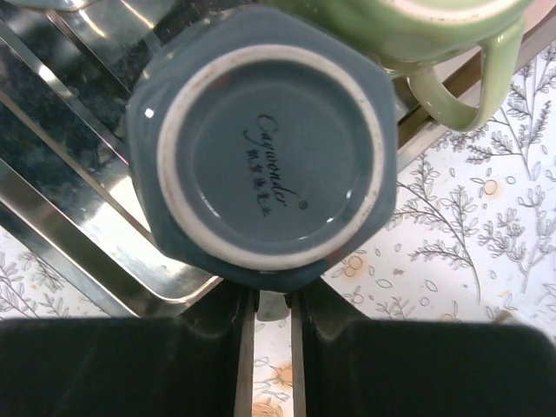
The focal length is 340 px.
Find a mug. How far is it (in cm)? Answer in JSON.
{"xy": [261, 123], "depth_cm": 6.9}
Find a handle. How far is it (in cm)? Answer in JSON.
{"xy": [500, 49], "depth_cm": 10.8}
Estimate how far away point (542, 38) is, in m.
0.179
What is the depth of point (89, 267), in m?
0.177
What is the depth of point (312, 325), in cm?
7.0
